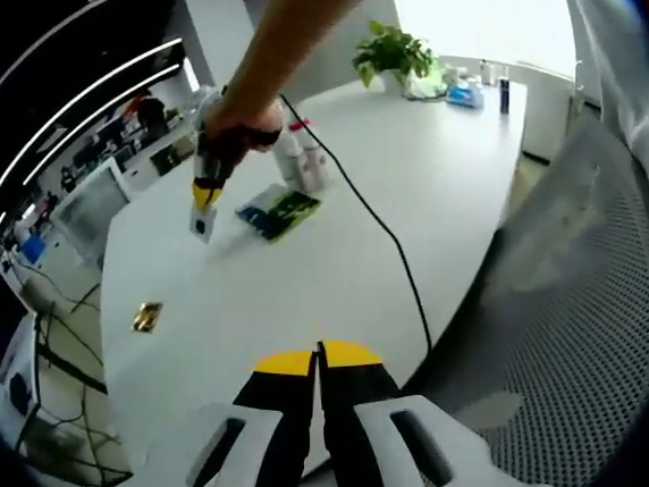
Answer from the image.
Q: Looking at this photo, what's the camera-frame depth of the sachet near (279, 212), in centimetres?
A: 42.2 cm
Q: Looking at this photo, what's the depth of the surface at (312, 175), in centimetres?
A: 43.6 cm
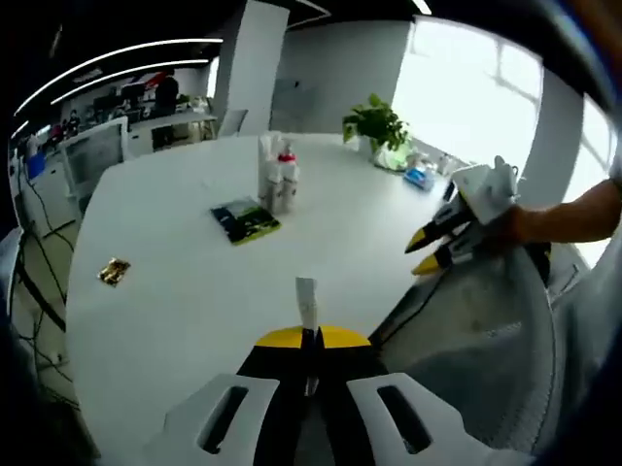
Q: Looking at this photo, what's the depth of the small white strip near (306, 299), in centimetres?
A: 10.4 cm
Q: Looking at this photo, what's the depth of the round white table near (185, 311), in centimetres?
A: 24.3 cm
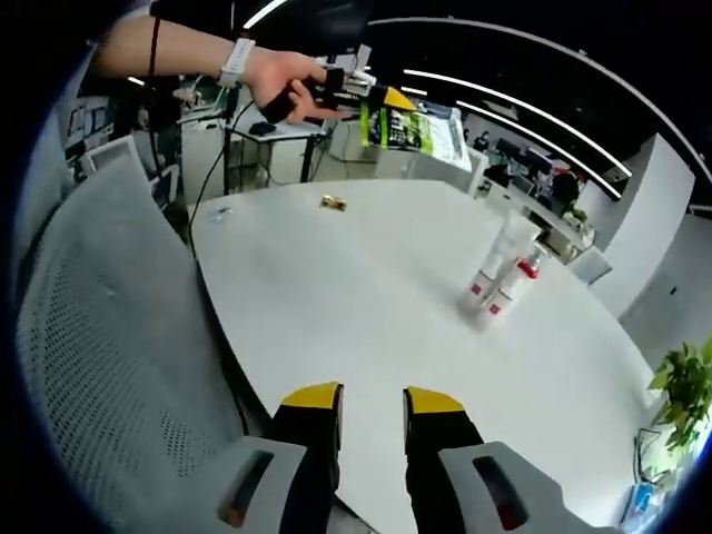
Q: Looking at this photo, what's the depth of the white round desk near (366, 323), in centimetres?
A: 31.0 cm
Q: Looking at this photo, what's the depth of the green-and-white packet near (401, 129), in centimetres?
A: 25.6 cm
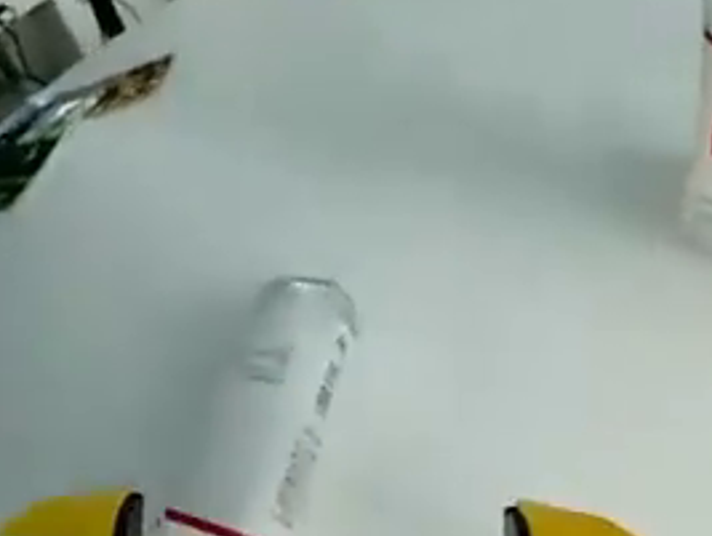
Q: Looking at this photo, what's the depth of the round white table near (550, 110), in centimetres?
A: 24.7 cm
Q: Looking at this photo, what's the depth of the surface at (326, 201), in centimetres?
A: 23.9 cm
